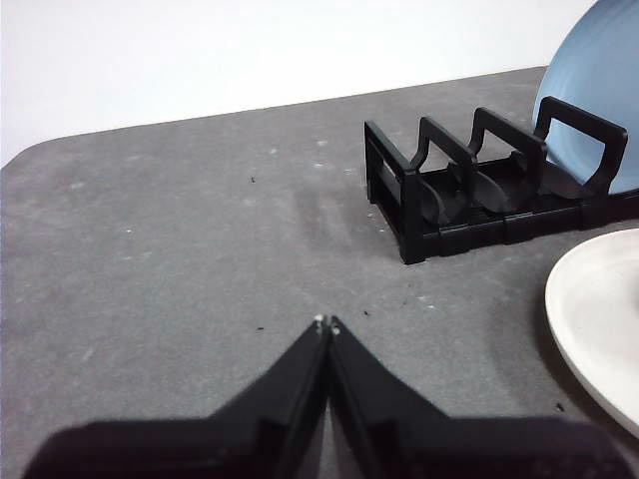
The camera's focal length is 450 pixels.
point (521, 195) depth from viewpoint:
14.3 in
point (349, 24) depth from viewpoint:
27.8 in
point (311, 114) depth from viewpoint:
27.4 in
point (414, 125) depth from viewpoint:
24.1 in
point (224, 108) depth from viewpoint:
29.2 in
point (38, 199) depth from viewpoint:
20.5 in
